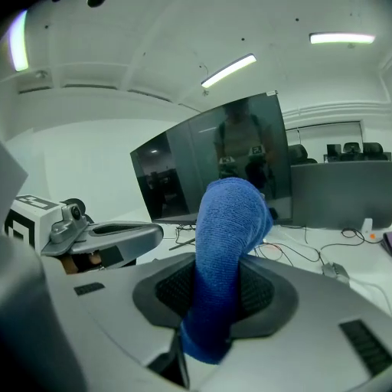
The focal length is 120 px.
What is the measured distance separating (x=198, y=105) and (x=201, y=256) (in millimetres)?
4422

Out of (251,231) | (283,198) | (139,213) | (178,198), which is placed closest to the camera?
(251,231)

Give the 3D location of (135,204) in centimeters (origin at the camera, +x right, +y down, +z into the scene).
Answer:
(-113.0, 16.2, 210.9)

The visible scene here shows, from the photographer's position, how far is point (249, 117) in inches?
9.45

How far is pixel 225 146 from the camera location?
29.9 cm

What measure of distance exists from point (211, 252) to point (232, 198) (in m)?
0.046

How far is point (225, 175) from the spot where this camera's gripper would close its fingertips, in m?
0.257

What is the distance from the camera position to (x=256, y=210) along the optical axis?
91 mm

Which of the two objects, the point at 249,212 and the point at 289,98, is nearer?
the point at 249,212

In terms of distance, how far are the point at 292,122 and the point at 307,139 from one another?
58.9cm

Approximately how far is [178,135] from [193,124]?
0.215 feet

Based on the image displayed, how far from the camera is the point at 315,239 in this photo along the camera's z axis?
25.2cm

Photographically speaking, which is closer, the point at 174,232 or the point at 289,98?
the point at 174,232

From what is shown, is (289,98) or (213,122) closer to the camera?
(213,122)

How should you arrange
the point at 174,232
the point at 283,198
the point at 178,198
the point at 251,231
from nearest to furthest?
the point at 251,231, the point at 283,198, the point at 178,198, the point at 174,232

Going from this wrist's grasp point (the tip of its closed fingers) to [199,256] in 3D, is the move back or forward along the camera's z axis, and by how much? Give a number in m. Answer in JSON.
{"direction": "back", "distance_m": 0.024}

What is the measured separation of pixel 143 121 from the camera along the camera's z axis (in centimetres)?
224.7

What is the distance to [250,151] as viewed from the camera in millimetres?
268

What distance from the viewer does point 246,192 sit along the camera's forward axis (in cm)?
9.4

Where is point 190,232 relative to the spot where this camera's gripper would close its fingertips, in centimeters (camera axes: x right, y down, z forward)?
(-4.5, 14.2, 50.6)

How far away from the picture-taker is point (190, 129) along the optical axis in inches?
13.14

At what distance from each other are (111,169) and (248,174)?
230.9cm

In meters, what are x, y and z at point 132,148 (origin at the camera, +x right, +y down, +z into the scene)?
(-1.257, -0.922, 2.102)

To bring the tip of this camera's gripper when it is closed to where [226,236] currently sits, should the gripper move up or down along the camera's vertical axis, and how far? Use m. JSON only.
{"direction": "up", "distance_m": 0.024}

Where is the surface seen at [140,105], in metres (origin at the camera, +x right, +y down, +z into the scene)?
(-1.340, -2.025, 2.199)

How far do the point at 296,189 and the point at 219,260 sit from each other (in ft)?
1.365

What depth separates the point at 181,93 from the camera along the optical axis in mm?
2557
